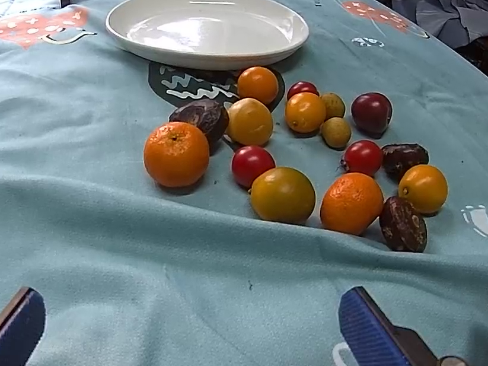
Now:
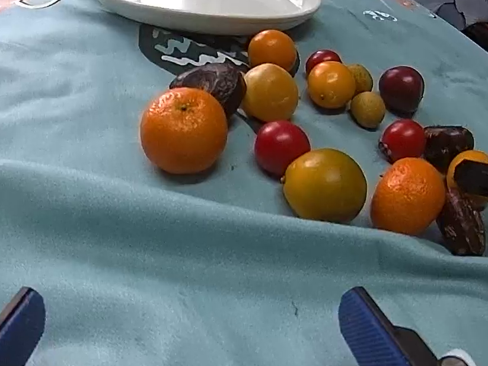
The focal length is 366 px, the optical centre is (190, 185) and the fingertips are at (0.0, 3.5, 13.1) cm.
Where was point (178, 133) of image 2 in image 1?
[169, 157]
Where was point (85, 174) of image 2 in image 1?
[102, 186]
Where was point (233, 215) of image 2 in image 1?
[205, 216]
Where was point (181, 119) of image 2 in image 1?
[172, 146]
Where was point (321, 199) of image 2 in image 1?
[275, 205]
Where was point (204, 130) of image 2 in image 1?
[189, 154]
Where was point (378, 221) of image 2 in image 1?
[325, 222]
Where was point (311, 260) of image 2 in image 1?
[265, 250]
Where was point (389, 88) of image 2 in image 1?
[359, 112]
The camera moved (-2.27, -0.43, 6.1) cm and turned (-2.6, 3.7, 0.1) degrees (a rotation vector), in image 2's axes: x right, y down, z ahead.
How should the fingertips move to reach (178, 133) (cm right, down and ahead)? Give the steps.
In image 1: (169, 157)
Lens distortion: small
Corrected for the turn = (169, 157) rotated by (2.6, -3.7, -0.1) degrees = (145, 140)
Shift in x = 145 − 178 = -33 px
Pixels from centre = 145 − 190 = -45 px
Depth = (focal length × move right − pixels from centre × move ahead) / shift = (366 × (-2.27) − (-45) × 6.1) / (-33) = (-830.82 − (-274.5)) / (-33) = -556.32 / (-33) = 16.9 cm
Right of the camera = (x − centre x) × depth / focal length = (178 − 190) × 16.9 / 366 = -0.6 cm
Down from the camera = (y − centre y) × depth / focal length = (133 − 185) × 16.9 / 366 = -2.4 cm
From the fingertips = (right, down, depth) − fingertips = (-0.6, -2.4, 16.9) − (0.0, 3.5, 13.1) = (-0.6, -5.9, 3.8) cm
If I closed now, would that point be between the fingertips? no
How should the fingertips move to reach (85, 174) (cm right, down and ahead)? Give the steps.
In image 1: (102, 186)
Lens distortion: small
Corrected for the turn = (102, 186) rotated by (2.6, -3.7, -0.1) degrees = (76, 169)
Shift in x = 76 − 85 = -9 px, too small to triangulate
Depth ≈ 17.6 cm
Right of the camera ≈ -5.2 cm
Down from the camera ≈ -0.6 cm
From the fingertips = (right, down, depth) − fingertips = (-5.2, -0.6, 17.6) − (0.0, 3.5, 13.1) = (-5.2, -4.1, 4.5) cm
If I closed now, would that point be between the fingertips? no
